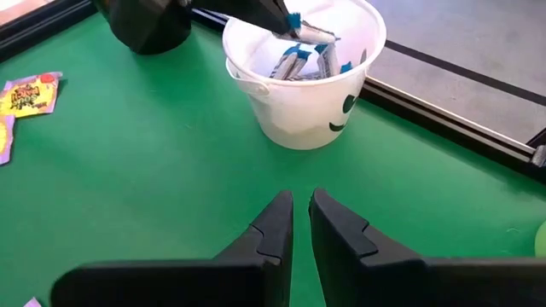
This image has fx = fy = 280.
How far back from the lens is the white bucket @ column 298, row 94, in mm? roughly 221 millimeters
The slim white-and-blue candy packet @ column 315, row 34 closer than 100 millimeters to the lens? no
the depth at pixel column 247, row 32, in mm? roughly 285 millimeters
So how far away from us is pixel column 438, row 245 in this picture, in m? roughly 0.248 meters
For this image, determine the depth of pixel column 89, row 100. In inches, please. roughly 15.3 inches
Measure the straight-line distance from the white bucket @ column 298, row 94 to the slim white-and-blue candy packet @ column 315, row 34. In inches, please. roughly 2.4 inches
